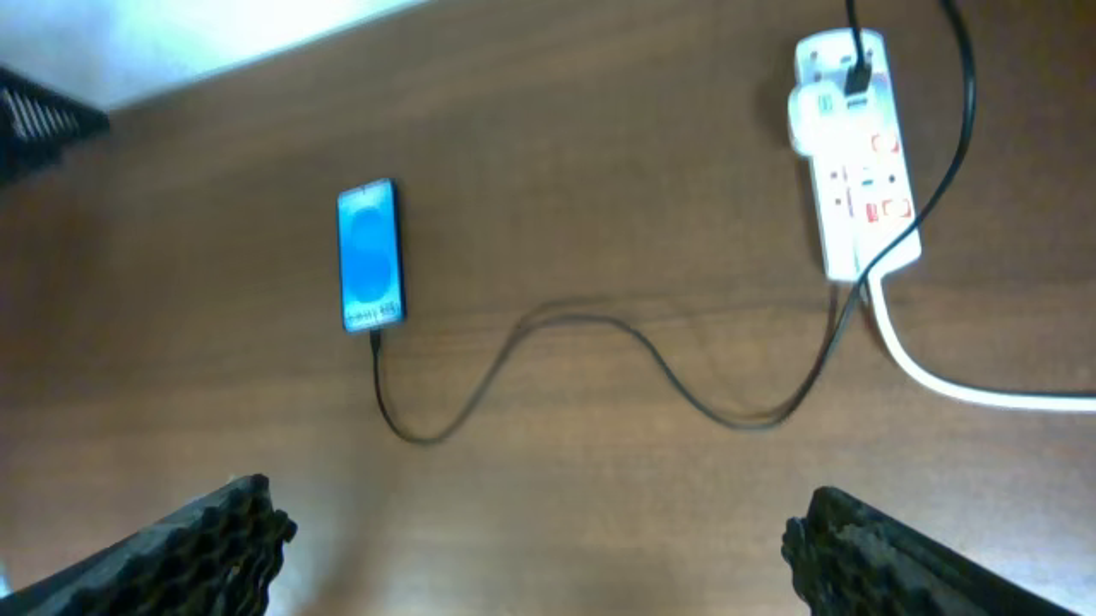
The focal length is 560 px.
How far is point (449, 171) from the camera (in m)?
0.598
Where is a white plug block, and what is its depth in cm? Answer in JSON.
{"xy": [843, 127], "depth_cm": 41.6}
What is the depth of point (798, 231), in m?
0.469
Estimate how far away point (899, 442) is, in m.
0.417
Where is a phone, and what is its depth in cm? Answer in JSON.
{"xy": [370, 257], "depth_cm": 59.5}
